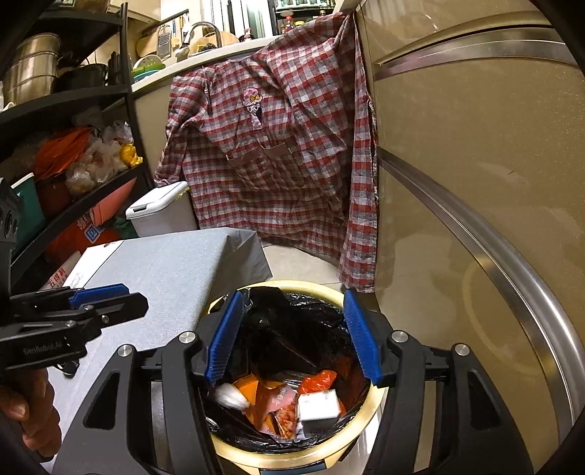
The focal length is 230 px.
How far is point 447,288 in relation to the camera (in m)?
0.207

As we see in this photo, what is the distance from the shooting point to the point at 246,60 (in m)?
0.547

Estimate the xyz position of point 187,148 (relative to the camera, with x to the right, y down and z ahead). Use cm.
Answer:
(-40.3, -35.2, 74.4)

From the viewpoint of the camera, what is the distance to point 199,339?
2.98 inches

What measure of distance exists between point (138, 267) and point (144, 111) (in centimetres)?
70.5

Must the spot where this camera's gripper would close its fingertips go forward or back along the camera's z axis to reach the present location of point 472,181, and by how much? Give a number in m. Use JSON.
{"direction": "forward", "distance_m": 0.020}

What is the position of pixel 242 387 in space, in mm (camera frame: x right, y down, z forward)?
(-89, 261, 329)

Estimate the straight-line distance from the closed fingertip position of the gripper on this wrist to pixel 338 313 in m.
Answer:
0.206

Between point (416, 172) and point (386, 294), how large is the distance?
0.281 meters

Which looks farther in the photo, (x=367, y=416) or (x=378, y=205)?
(x=378, y=205)

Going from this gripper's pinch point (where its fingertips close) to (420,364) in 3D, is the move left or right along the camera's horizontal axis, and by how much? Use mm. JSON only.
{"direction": "right", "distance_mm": 41}

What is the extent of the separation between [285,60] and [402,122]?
1.226 ft

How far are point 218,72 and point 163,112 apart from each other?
271 millimetres

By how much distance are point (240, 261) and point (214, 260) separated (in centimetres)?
11.6

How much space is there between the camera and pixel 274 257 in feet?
2.937

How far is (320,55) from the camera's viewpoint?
37.0 centimetres

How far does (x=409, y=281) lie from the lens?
32.2cm

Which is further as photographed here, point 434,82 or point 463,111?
point 434,82

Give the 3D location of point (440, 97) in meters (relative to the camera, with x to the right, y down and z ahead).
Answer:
(0.154, -0.149, 0.160)

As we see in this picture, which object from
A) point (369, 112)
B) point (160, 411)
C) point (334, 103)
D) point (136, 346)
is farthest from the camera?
point (334, 103)

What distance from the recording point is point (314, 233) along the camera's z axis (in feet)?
2.688

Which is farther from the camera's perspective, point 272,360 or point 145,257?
point 145,257

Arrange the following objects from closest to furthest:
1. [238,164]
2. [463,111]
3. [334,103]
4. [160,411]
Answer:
1. [463,111]
2. [160,411]
3. [334,103]
4. [238,164]

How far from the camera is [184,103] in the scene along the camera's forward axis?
632mm

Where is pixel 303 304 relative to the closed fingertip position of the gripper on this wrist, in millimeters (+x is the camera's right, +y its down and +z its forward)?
(15, 61, 198)

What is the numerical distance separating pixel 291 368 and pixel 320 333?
141 millimetres

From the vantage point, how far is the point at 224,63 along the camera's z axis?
0.595 meters
